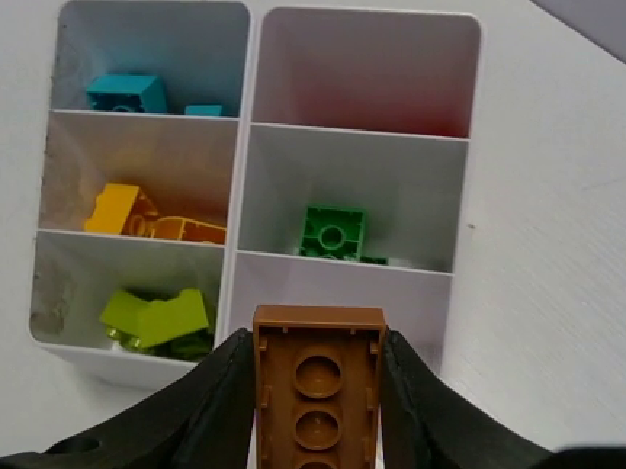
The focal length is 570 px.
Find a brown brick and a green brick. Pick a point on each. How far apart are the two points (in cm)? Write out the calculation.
Brown brick: pixel (318, 418), depth ≈ 14.7 cm
Green brick: pixel (333, 230), depth ≈ 29.3 cm
Difference across the image ≈ 6.2 cm
Depth difference = 29.3 − 14.7 = 14.6 cm
Total distance = √(difference across the image² + depth difference²) = √(6.2² + 14.6²) = 15.9 cm
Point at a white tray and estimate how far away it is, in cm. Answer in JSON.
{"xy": [254, 68], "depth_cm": 24.2}
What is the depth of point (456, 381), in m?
0.304
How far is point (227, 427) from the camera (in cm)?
10.5
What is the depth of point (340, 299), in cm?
25.5
